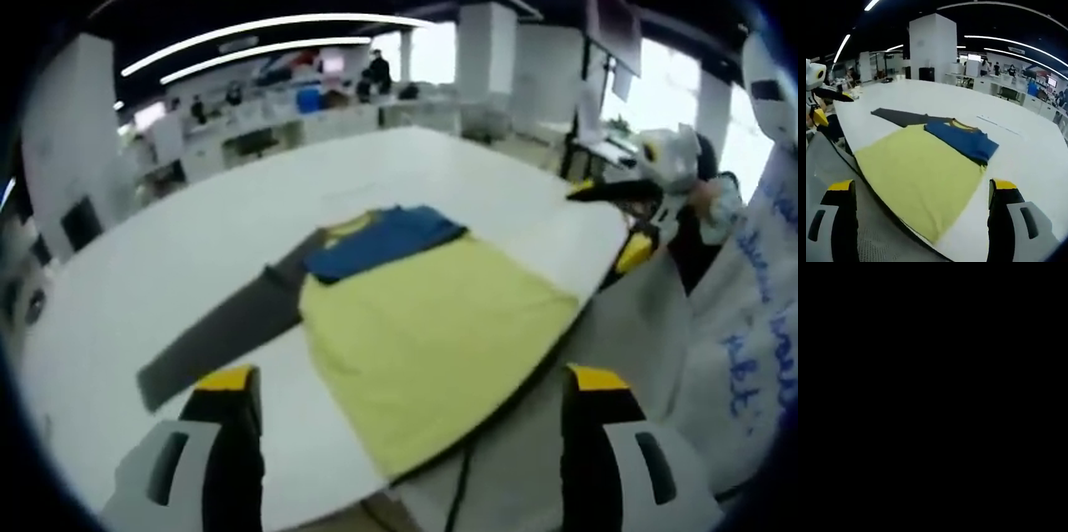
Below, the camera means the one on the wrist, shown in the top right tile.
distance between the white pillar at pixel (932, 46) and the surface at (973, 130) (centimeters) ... 293
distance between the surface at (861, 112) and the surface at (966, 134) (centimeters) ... 62
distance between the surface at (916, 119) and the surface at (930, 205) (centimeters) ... 40
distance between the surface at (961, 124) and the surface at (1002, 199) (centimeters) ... 46
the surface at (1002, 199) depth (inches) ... 3
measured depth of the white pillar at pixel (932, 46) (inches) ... 95
